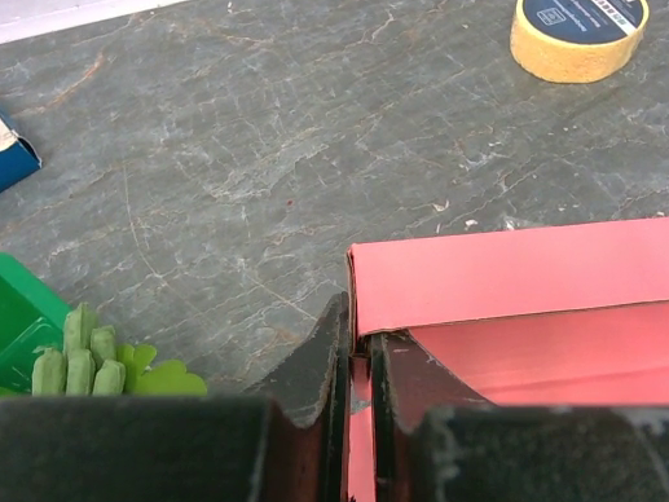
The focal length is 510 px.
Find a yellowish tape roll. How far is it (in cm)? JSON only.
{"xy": [579, 22], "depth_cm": 40.0}
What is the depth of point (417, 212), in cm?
36.1
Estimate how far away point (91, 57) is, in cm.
48.3
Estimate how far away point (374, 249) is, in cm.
11.7
